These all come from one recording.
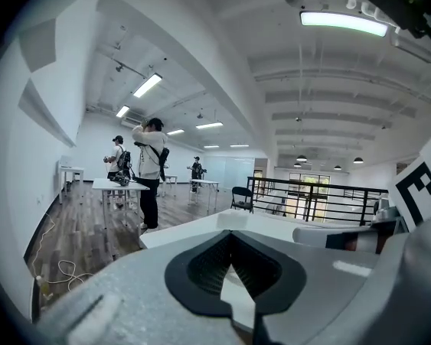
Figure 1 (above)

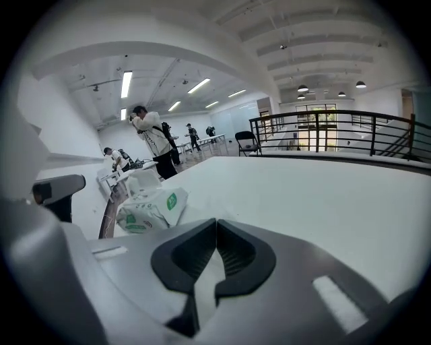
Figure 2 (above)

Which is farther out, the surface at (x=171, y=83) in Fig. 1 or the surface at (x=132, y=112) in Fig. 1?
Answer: The surface at (x=132, y=112) in Fig. 1
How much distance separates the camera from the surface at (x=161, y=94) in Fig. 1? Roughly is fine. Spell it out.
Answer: Ten feet
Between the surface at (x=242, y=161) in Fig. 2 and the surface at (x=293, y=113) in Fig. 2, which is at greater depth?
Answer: The surface at (x=293, y=113) in Fig. 2
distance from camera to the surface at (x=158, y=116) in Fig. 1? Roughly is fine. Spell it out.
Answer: Fifteen feet
